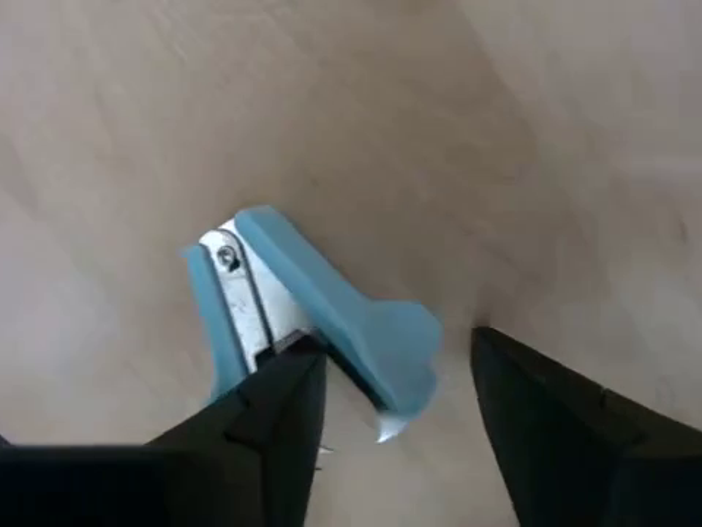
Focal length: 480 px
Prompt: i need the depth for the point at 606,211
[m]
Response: 0.091 m

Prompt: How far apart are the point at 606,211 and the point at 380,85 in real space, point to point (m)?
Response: 0.050 m

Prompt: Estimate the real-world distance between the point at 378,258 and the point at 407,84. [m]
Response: 0.037 m

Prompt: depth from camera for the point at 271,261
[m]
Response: 0.094 m

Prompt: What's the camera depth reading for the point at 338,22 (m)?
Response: 0.084 m

